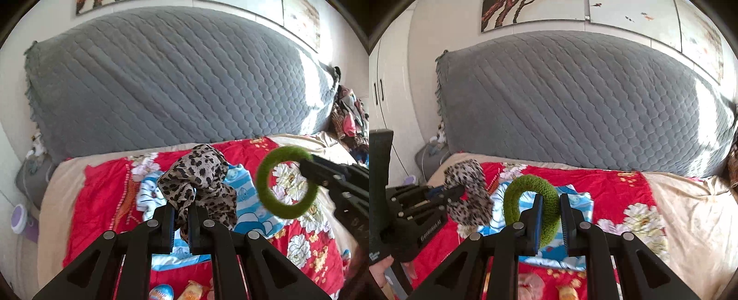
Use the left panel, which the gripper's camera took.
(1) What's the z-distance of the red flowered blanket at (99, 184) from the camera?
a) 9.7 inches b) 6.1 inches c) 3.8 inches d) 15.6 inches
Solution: d
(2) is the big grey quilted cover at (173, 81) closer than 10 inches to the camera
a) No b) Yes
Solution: a
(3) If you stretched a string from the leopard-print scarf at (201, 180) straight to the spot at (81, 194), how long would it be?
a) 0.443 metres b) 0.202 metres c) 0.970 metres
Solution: a
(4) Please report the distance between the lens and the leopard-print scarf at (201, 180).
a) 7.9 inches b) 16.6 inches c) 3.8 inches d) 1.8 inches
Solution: c
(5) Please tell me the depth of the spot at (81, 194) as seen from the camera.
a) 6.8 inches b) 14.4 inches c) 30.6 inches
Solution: b
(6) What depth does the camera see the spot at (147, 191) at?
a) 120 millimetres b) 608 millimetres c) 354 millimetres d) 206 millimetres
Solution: c
